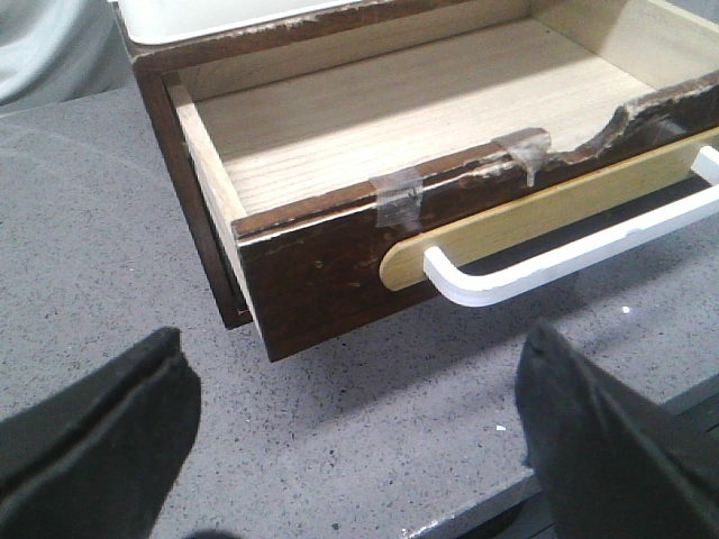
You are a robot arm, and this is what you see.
Estimate the camera's range to the spot at pixel (260, 495). Tell me briefly. It's 31.9 cm away.
Estimate how far from the lens the spot at pixel (285, 506) is. Tell me briefly. About 31.4 cm.
does the white bar handle near (562, 253) sit further than 43 cm away from the lens No
